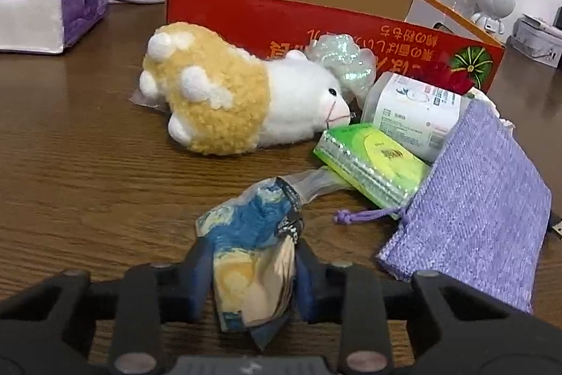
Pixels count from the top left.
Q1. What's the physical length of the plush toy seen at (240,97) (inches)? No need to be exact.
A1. close to 5 in

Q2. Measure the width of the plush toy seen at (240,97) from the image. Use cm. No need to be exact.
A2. It measures about 6 cm.

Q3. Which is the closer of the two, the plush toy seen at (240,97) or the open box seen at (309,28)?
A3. The plush toy is closer to the camera.

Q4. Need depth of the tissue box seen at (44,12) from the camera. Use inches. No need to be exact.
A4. Maybe 12 in.

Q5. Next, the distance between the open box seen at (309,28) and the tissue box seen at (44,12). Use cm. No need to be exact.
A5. Close to 23 cm.

